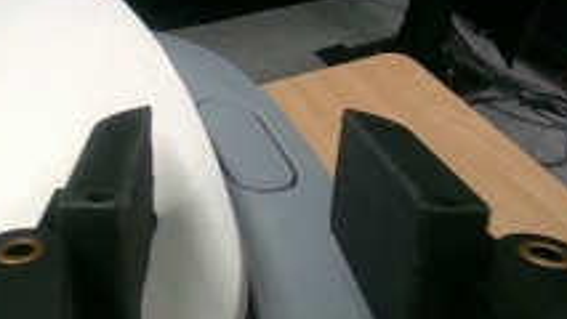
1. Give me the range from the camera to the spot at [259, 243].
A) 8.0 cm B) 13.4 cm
B
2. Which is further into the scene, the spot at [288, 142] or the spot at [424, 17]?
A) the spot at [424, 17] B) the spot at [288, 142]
A
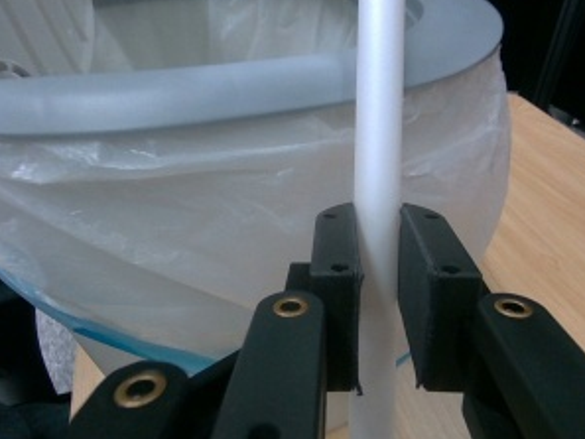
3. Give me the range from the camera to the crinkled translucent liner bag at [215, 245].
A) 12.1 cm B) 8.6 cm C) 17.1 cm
A
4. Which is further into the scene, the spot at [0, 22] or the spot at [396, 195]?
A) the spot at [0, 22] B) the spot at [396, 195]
A
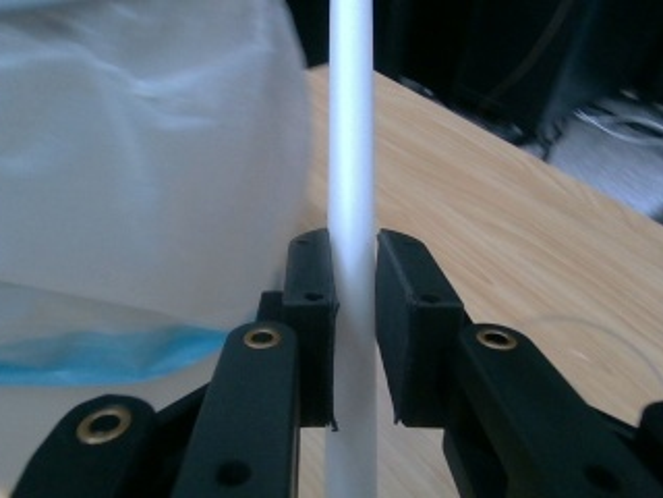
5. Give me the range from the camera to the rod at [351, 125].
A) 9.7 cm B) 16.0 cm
A
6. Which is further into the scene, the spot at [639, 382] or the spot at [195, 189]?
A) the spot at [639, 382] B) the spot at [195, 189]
A
